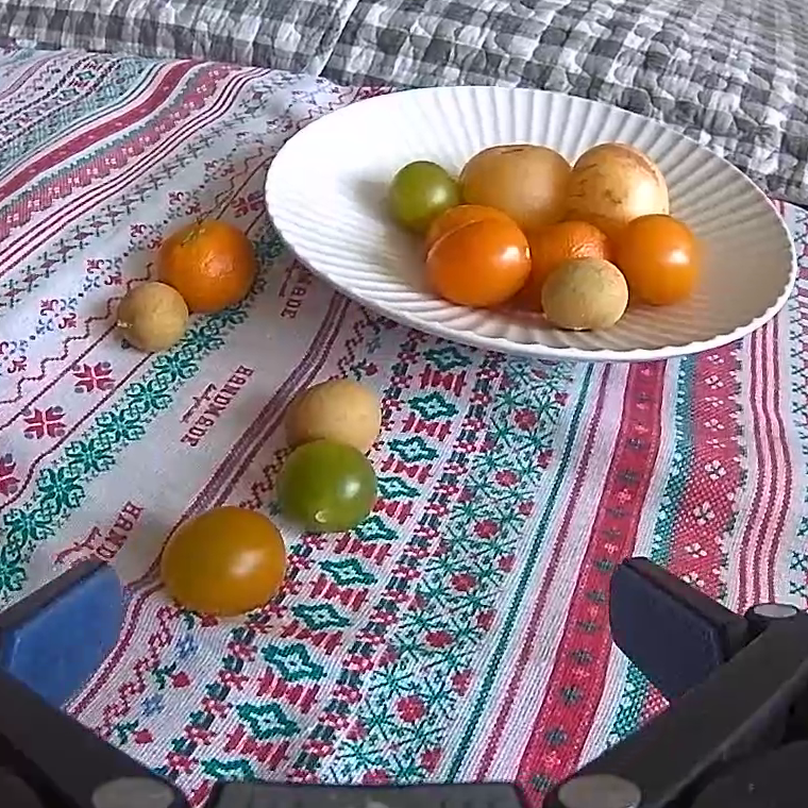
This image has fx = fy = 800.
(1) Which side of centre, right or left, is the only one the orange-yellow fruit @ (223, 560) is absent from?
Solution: right
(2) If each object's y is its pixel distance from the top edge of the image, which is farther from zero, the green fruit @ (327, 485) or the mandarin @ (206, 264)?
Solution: the green fruit
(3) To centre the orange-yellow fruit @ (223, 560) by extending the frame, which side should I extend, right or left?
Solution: left
